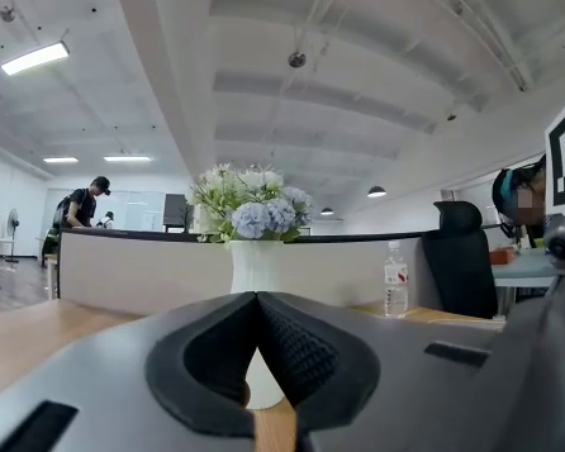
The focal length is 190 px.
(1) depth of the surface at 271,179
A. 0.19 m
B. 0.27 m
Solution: B.
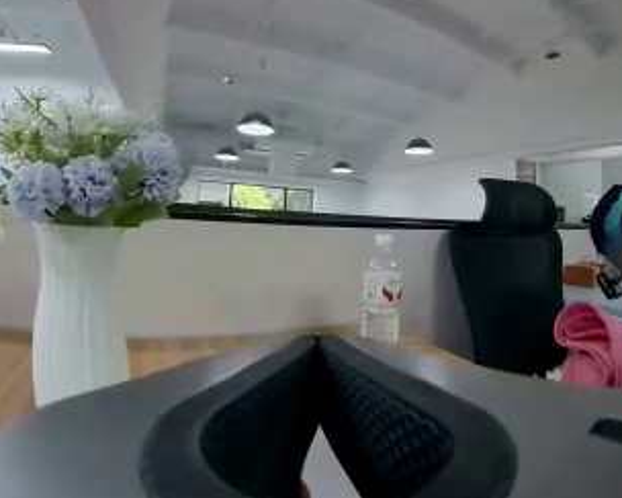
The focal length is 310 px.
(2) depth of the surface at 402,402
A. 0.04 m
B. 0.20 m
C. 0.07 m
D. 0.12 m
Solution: C.
